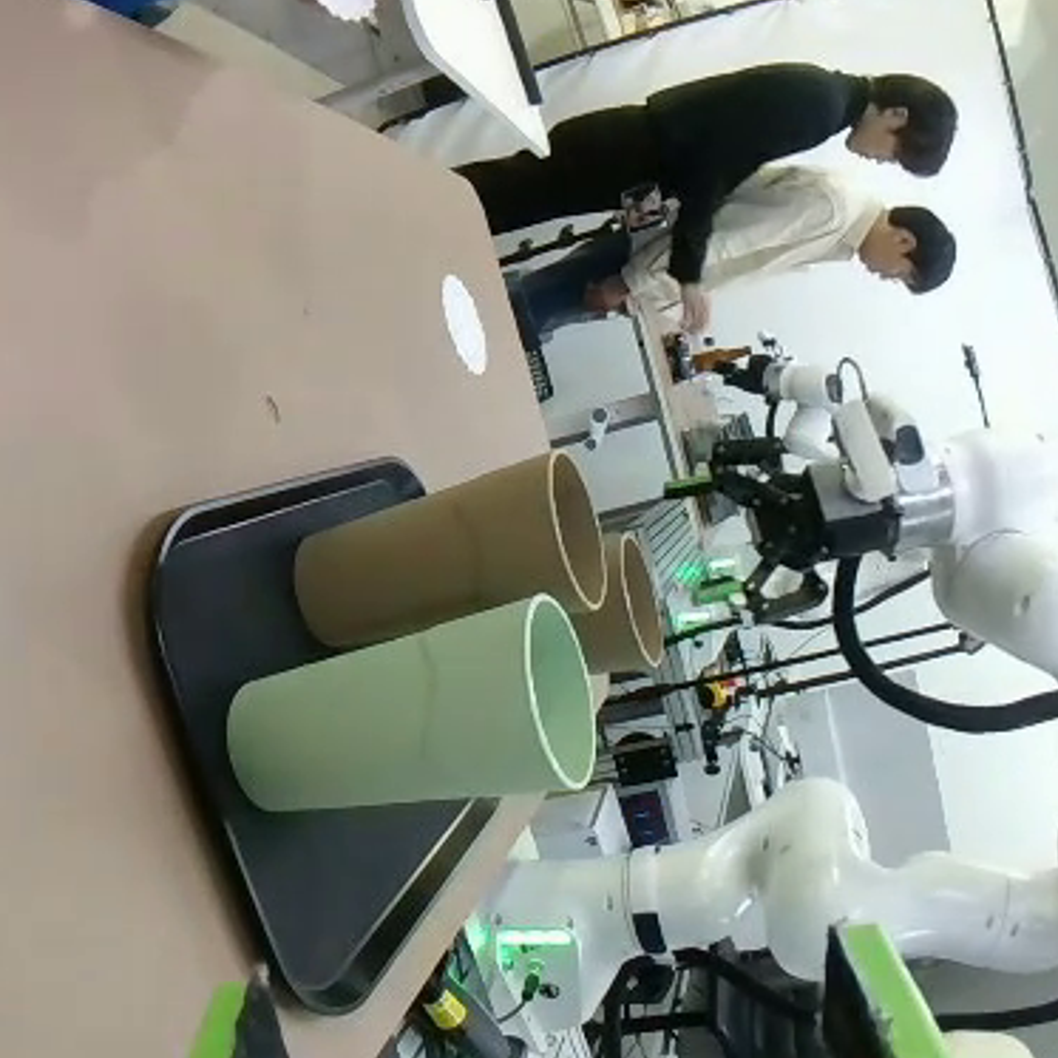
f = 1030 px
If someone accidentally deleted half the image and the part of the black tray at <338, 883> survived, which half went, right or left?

right

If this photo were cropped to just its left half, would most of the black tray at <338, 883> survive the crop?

yes

